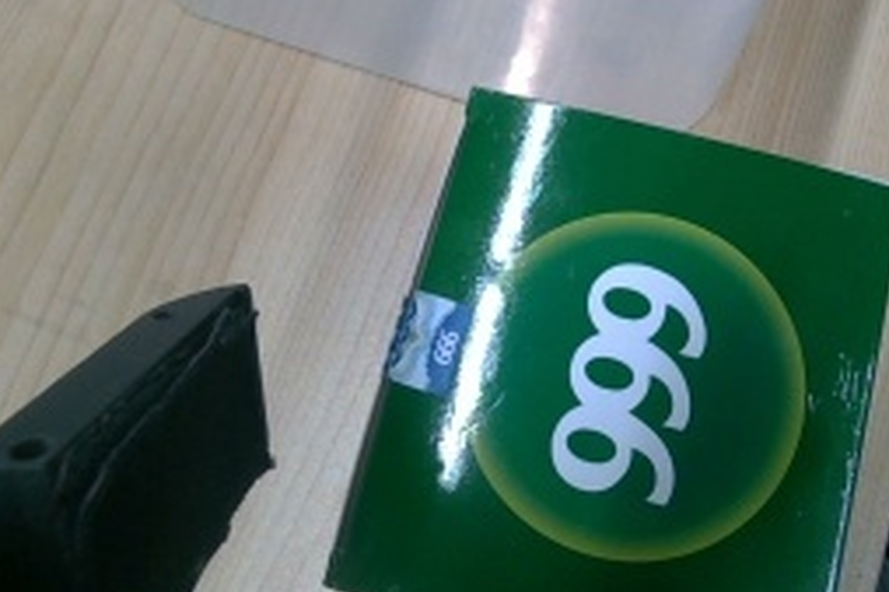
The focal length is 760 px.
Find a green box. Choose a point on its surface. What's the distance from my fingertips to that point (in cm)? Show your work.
Where the fingertips would meet: at (586, 324), depth ≈ 11.4 cm
Green box: at (600, 499), depth ≈ 11.4 cm
Ahead = object depth − fingertip depth = 11.4 − 11.4 = 0.0 cm
Right of the fingertips ≈ 0.2 cm
Down from the fingertips ≈ 2.6 cm
Distance = √(ahead² + right² + down²) = √(0.0² + 0.2² + 2.6²) = 2.6 cm
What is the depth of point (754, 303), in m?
0.12
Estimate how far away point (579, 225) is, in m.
0.12
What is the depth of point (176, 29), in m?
0.22
